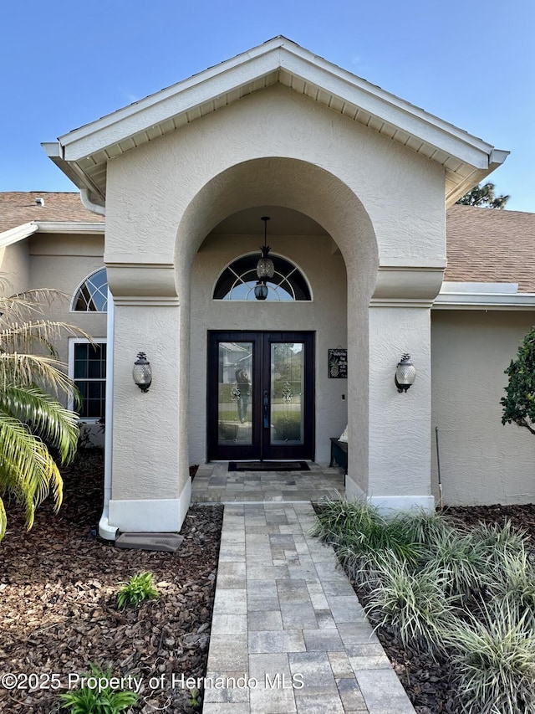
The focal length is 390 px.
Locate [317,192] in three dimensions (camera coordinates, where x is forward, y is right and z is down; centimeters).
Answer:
(572, 74, -243)

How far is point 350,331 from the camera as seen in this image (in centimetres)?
631

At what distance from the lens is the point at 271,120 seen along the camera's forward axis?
5.10 metres

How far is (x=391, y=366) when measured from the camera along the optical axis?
545 cm

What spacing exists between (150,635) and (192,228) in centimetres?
481

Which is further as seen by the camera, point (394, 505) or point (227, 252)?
point (227, 252)

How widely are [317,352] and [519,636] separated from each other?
19.8ft

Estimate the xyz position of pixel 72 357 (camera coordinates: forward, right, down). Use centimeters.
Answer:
(978, -494, 0)

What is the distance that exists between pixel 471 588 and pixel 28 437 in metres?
4.75

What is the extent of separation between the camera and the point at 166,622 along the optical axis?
343 centimetres

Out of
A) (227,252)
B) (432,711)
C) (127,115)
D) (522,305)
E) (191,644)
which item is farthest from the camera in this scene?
(227,252)

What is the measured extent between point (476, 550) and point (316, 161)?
511 centimetres

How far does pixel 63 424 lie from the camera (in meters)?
4.11

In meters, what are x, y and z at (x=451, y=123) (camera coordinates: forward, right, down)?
(4.87, 2.32, -2.94)

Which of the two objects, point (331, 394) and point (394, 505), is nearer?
point (394, 505)

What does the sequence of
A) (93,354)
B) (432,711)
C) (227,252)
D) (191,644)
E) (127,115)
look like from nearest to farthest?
(432,711) → (191,644) → (127,115) → (227,252) → (93,354)

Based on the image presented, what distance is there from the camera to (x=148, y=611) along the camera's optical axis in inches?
140

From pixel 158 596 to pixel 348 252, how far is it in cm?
529

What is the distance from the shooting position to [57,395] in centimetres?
912

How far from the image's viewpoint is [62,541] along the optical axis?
501 cm

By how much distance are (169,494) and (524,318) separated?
6.32m

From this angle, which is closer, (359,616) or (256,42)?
(359,616)

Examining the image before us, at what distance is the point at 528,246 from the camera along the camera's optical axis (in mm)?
8633
